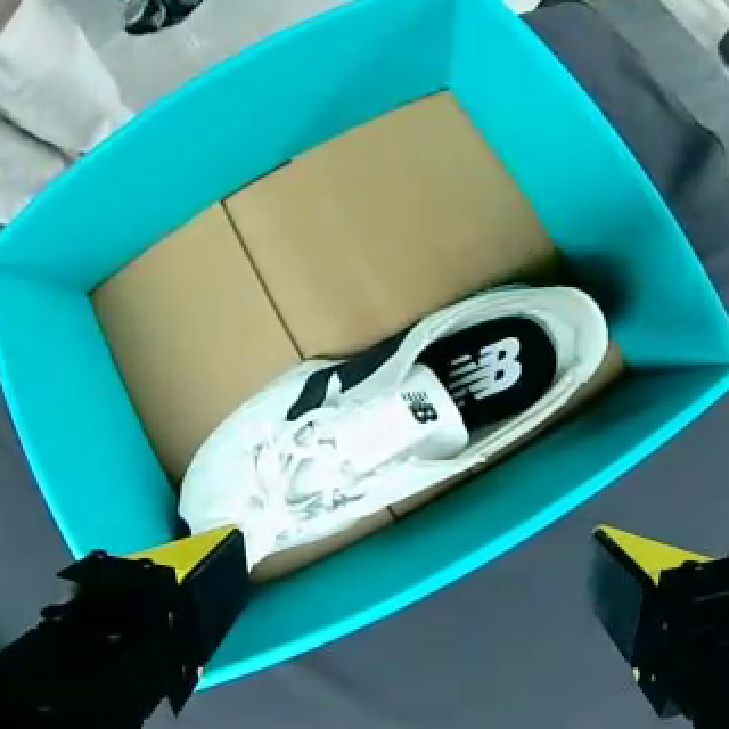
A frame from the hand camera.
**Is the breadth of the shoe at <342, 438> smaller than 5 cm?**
No.

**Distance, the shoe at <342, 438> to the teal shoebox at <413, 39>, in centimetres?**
26.7 cm.

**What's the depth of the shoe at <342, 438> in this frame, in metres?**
0.254 m.

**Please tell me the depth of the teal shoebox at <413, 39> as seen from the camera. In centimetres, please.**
27.7 cm.

